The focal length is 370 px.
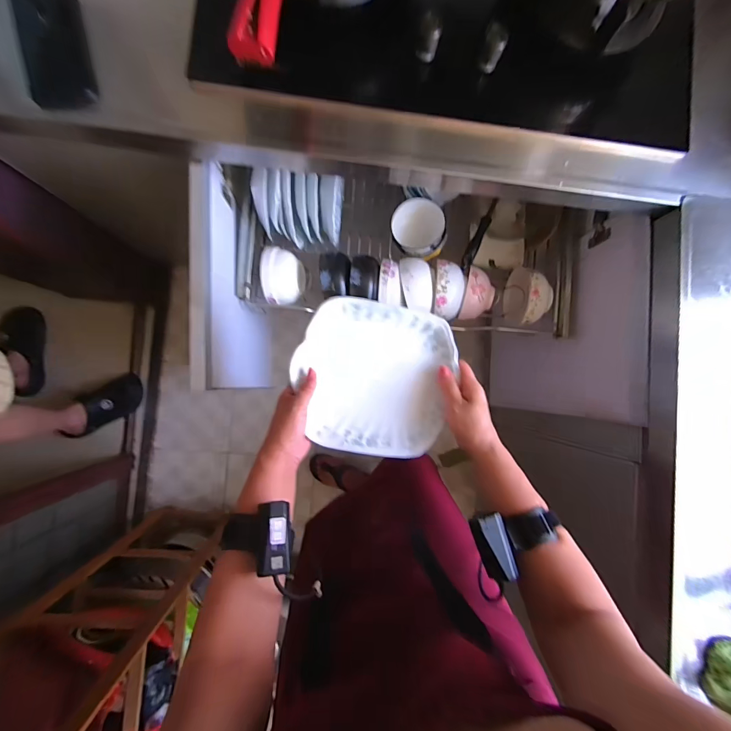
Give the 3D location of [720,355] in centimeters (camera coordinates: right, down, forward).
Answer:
(55.0, -1.5, 56.7)

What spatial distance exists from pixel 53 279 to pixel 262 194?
1007mm

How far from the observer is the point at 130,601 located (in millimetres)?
831

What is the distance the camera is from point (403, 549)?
1.780 ft

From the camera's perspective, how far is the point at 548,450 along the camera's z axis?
81.8 centimetres

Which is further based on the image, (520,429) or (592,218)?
(520,429)

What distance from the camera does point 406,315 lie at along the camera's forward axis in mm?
490

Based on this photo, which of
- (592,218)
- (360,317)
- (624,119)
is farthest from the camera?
(592,218)

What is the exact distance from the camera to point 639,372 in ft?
2.007

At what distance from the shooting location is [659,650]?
538 mm

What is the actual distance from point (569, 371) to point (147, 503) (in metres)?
1.340

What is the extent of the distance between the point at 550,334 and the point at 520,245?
8.73 inches

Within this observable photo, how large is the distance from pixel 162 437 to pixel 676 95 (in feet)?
5.005

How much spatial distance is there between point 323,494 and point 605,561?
2.677 feet

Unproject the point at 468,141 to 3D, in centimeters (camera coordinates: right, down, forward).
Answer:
(23.9, -52.0, 85.0)

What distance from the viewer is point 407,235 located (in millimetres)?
789

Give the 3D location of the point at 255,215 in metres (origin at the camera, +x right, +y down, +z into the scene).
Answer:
(-0.225, -0.308, 0.753)

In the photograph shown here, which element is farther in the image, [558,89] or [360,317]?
[558,89]

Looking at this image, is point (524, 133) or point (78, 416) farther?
point (78, 416)

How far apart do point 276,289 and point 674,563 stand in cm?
81.2

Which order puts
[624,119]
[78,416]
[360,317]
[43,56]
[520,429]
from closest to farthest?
1. [360,317]
2. [43,56]
3. [624,119]
4. [520,429]
5. [78,416]

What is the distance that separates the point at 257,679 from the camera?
34.1 cm

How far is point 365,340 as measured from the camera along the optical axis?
502 millimetres
